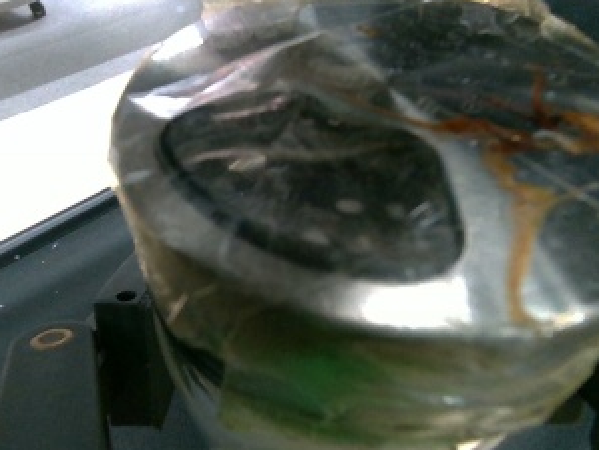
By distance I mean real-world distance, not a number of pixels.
Question: What's the distance between the point at [78, 353] and the point at [124, 225]? A rough figure will do.
Answer: The distance is about 11 centimeters.

Question: How far from the camera would you say the point at [24, 184] is? A rough figure will do.
Answer: I'd say 20 centimeters.

Question: Judging from the image, how far is the point at [132, 323] from the point at [192, 8]? A rough figure will do.
Answer: Estimated: 174 centimeters.

Question: Quick one: depth of the point at [124, 225]? A rough figure will do.
Answer: Roughly 17 centimeters.

Question: I'm checking: the point at [100, 172] further than 39 centimeters from the camera? Yes or no?
Answer: no

Question: What is the Euclidean distance between the point at [100, 172] and the point at [80, 269]? A rough figure will do.
Answer: roughly 7 centimeters

